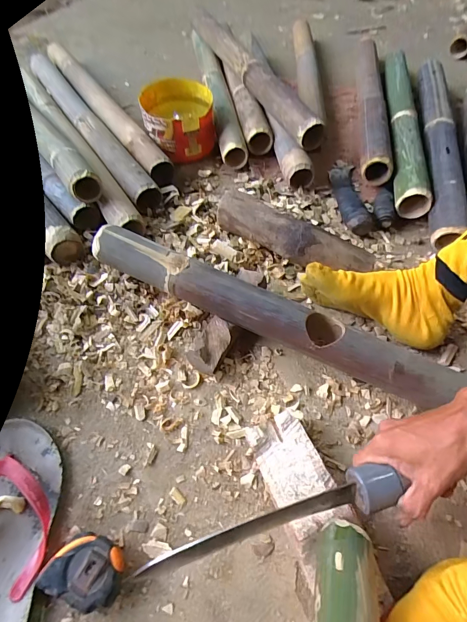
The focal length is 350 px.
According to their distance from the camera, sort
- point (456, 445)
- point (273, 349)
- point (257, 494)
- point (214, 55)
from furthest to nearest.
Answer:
point (214, 55) > point (273, 349) > point (257, 494) > point (456, 445)

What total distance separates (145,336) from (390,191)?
507mm

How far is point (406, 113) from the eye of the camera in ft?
2.360

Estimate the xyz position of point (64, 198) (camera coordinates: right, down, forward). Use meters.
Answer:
(-0.284, -0.189, 0.588)

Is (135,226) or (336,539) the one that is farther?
(135,226)

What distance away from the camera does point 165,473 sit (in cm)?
40.8

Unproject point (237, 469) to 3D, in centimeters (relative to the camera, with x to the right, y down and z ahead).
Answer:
(0.5, 18.8, 41.6)

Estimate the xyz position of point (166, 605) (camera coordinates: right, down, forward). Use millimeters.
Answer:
(-66, 290, 345)

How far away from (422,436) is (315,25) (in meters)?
1.343

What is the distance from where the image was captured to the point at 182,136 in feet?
2.266

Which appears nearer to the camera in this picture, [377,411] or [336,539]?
[336,539]

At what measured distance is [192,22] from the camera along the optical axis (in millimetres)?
1001

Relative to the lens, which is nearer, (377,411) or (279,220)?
(377,411)

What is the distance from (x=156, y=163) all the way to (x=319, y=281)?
398mm

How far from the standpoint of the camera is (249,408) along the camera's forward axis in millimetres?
454

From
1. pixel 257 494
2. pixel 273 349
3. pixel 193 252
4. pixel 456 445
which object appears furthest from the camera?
pixel 193 252

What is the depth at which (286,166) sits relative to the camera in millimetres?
658

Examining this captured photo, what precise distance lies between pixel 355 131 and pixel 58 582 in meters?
0.892

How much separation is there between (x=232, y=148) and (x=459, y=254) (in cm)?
44.8

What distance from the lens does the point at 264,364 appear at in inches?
19.17

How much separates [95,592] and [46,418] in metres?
0.201

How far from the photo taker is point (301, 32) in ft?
3.383

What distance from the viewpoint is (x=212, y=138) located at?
0.784 metres
